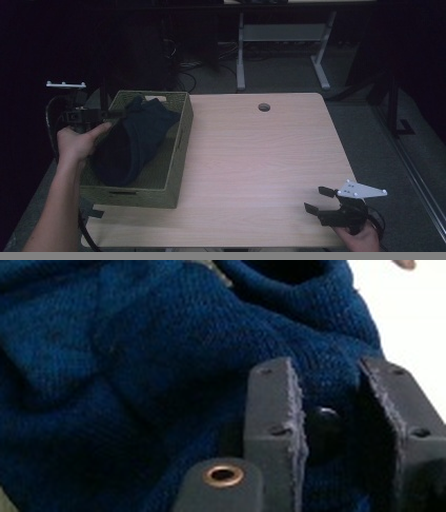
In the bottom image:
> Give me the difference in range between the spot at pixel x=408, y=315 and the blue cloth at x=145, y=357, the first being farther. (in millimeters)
About 372mm.
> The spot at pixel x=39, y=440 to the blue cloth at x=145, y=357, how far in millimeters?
About 41mm.
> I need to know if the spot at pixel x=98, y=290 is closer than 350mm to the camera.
Yes.
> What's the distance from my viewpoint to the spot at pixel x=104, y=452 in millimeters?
About 152mm.
